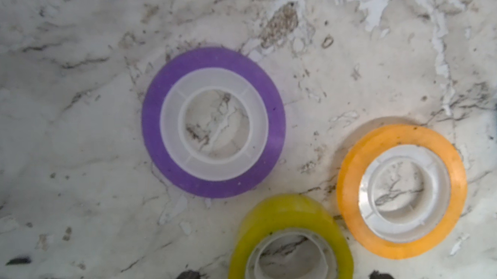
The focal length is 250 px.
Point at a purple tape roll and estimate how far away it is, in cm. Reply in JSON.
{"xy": [222, 59], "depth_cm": 9.2}
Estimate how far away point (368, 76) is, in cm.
10.4
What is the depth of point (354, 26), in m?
0.100
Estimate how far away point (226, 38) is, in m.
0.097
